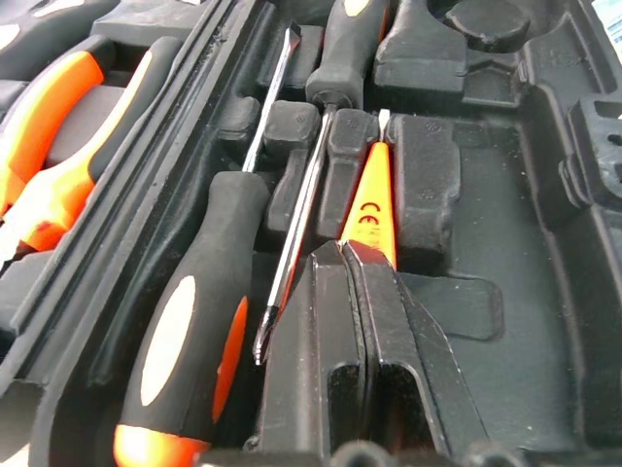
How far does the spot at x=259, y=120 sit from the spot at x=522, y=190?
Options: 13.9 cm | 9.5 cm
9.5 cm
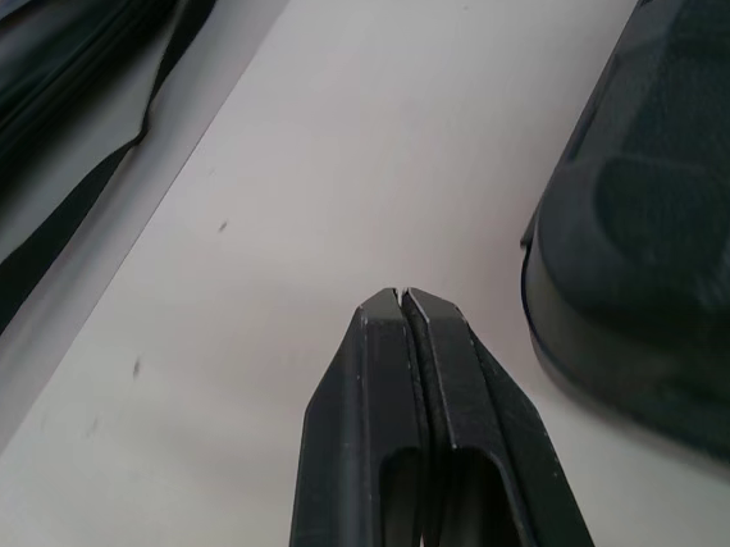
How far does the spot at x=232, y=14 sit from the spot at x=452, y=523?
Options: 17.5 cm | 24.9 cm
24.9 cm
